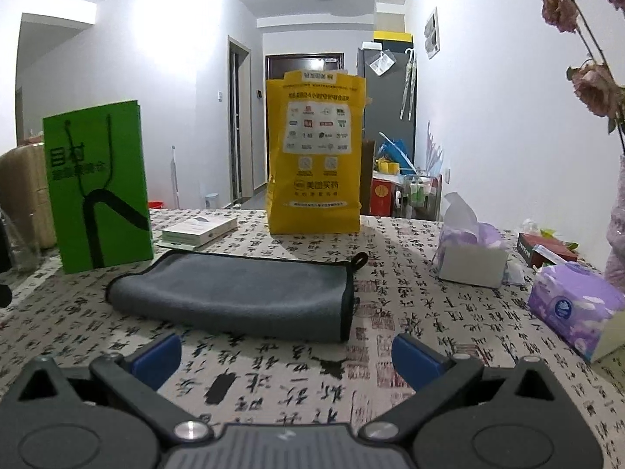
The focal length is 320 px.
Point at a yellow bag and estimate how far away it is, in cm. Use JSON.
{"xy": [314, 109], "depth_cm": 51.3}
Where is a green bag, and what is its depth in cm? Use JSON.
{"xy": [96, 181], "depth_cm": 44.9}
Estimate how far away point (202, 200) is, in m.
3.08
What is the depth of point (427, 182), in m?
1.99
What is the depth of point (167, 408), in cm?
6.1
